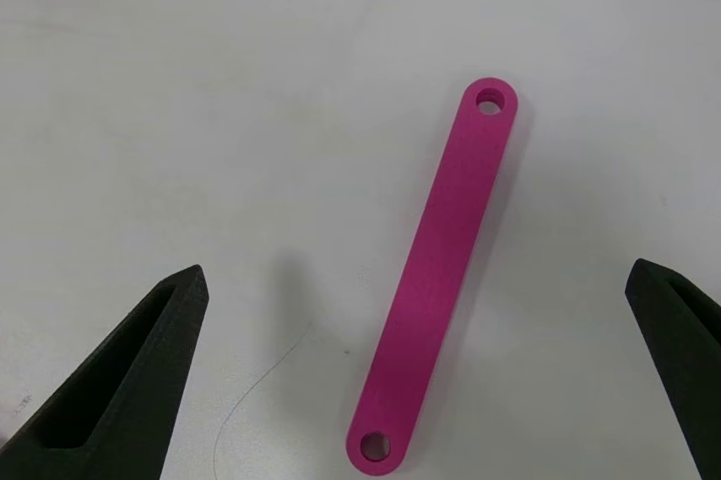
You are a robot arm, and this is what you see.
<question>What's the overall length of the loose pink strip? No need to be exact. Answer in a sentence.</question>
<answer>Taking its longest dimension, the loose pink strip measures about 128 mm.</answer>
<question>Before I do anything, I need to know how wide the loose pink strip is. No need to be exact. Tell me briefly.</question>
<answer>Width-wise, the loose pink strip comes in at 18 mm.</answer>
